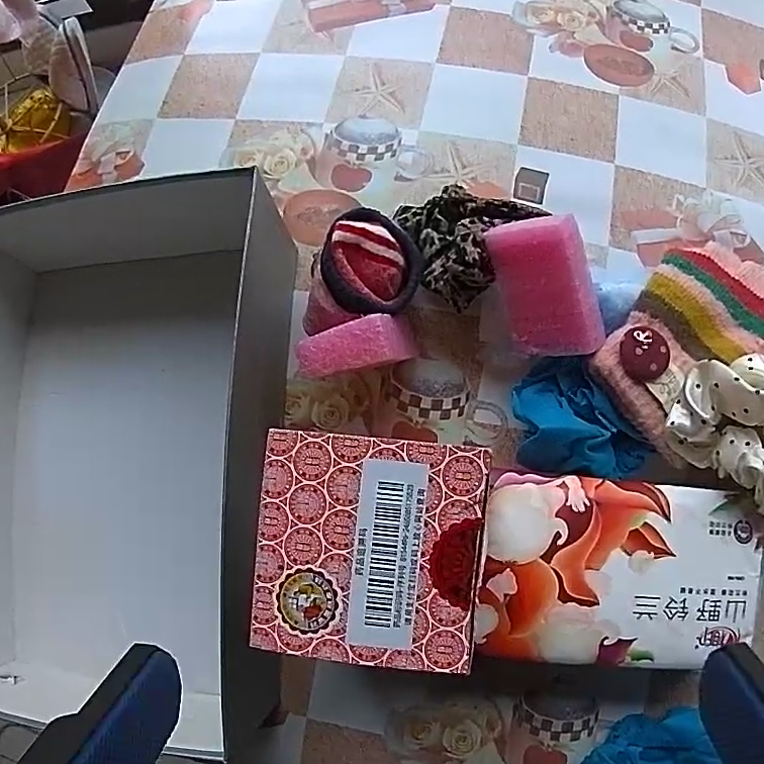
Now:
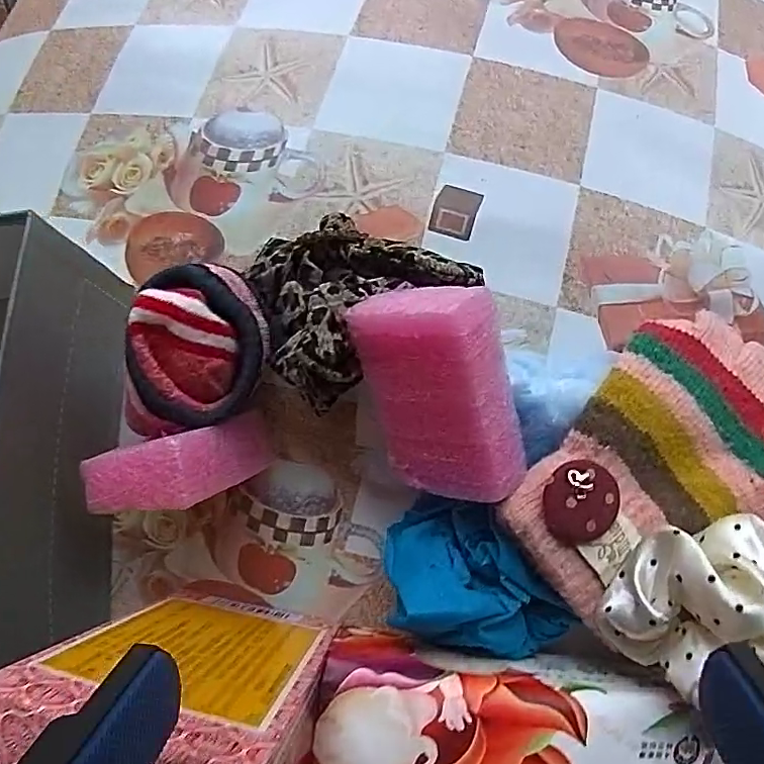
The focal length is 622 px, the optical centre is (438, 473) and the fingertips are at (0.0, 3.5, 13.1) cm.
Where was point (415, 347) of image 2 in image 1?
[533, 250]
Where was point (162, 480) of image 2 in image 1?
[367, 342]
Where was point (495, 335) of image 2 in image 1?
[581, 243]
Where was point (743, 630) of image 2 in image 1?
[763, 409]
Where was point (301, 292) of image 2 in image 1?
[436, 235]
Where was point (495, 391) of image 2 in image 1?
[584, 279]
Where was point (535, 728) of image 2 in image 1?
[634, 509]
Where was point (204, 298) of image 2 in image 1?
[384, 226]
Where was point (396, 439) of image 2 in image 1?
[518, 319]
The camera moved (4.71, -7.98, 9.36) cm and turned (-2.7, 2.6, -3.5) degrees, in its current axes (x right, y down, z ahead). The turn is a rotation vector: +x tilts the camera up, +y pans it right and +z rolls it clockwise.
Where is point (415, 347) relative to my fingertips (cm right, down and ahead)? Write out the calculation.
Match in image 1: (533, 250)
Lens distortion: too large to triangulate
Depth ≈ 18.5 cm
Right of the camera = (x - centre x) · depth / focal length = (415 - 438) · 18.5 / 622 = -0.7 cm
Down from the camera = (y - centre y) · depth / focal length = (347 - 473) · 18.5 / 622 = -3.7 cm
From the fingertips = (right, down, depth) - fingertips = (-0.7, -3.7, 18.5) - (0.0, 3.5, 13.1) = (-0.7, -7.2, 5.4) cm
Would closing now pinch that exact spot? no
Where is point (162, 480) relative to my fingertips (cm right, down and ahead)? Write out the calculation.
Match in image 1: (367, 342)
Lens distortion: too large to triangulate
Depth ≈ 18.8 cm
Right of the camera ≈ -9.0 cm
Down from the camera ≈ 0.2 cm
From the fingertips = (right, down, depth) - fingertips = (-9.0, 0.2, 18.8) - (0.0, 3.5, 13.1) = (-9.0, -3.3, 5.7) cm
Would closing now pinch that exact spot? no
